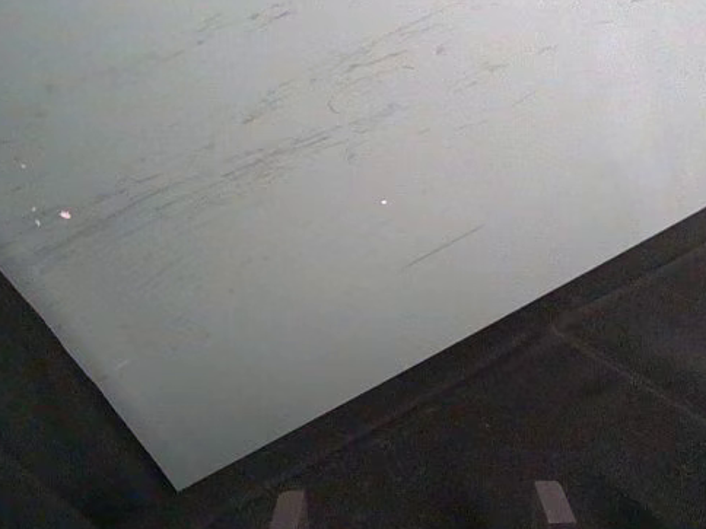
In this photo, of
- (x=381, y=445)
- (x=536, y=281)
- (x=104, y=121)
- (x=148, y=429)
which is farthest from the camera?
(x=536, y=281)

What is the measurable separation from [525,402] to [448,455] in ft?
0.197

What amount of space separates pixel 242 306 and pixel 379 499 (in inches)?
16.49

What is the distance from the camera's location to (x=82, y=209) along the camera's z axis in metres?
0.643

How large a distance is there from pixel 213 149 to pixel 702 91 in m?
0.690

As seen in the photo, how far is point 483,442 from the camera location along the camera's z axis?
13.42 inches

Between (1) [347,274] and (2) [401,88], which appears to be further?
(1) [347,274]

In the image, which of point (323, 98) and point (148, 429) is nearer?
point (323, 98)

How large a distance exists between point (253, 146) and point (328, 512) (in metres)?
0.441

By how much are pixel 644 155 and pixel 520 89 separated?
9.14 inches

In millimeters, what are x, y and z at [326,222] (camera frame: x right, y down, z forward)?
(-32, -52, 712)

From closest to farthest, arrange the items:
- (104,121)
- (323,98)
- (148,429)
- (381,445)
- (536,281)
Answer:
(381,445)
(104,121)
(323,98)
(148,429)
(536,281)

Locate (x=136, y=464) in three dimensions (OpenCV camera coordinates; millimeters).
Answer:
(-254, 235, 687)

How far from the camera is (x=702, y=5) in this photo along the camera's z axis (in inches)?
30.09

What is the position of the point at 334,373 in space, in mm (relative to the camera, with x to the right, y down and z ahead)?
(-24, 147, 774)

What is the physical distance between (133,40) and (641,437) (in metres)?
0.587

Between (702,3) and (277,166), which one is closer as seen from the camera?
(277,166)

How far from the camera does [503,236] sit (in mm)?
782

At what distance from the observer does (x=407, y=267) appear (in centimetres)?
75.7

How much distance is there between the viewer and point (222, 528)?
372mm

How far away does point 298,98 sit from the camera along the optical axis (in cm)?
66.4

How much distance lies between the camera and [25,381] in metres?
0.610

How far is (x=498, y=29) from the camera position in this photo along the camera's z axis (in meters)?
0.699
